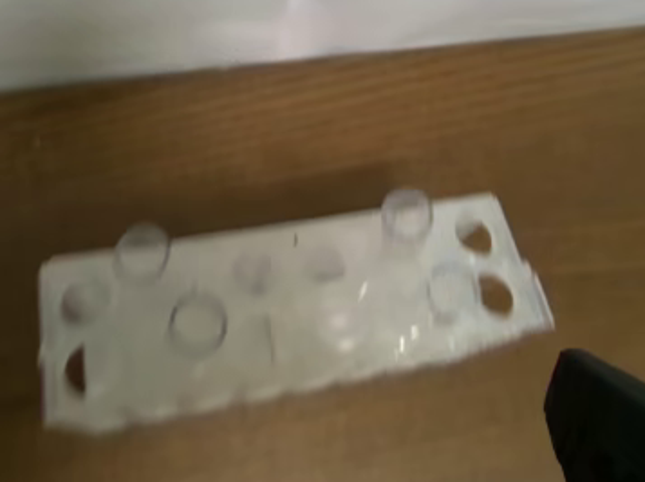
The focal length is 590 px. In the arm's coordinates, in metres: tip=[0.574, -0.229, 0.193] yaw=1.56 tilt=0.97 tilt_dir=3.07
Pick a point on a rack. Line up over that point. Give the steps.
Rack: pixel (306, 349)
Where the gripper would land: (221, 450)
Gap right in the picture ≈ 0.025 m
Gap up in the picture ≈ 0.029 m
Picture right, in the arm's axes = (cos(yaw), sin(yaw)) = (cos(1.56), sin(1.56)) = (0.011, 1.000)
Picture up, in the arm's axes = (-sin(yaw), cos(yaw)) = (-1.000, 0.011)
Move = gap right × picture right + gap up × picture up = 0.025 × (0.011, 1.000) + 0.029 × (-1.000, 0.011) = (-0.029, 0.025) m
Target = tip + move = (0.574, -0.229) + (-0.029, 0.025) = (0.545, -0.204) m
Distance to move = √((-0.029)² + 0.025²) = 0.038 m
Lined up to begin with (within 0.02 m)? 0.038 ≥ 0.02, so no
